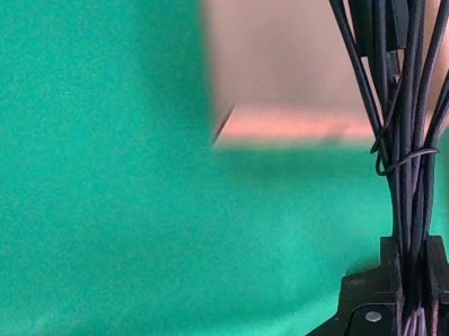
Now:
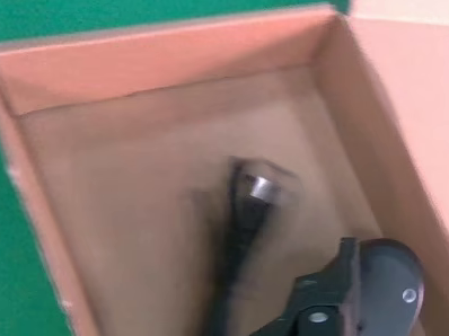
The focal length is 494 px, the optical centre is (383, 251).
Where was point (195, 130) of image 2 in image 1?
out of view
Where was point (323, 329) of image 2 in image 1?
on the gripper
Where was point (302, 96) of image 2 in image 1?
out of view
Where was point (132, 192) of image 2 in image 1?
out of view
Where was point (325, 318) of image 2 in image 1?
on the gripper
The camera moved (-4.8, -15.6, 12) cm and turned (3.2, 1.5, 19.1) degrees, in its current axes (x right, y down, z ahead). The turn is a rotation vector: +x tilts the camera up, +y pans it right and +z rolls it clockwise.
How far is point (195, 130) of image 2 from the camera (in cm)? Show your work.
Same point in image 1: out of view, so can't triangulate
Estimated depth: about 28.4 cm
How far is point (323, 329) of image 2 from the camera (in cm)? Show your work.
Same point in image 1: it moves with the camera, so can't triangulate
Estimated depth: about 11.2 cm
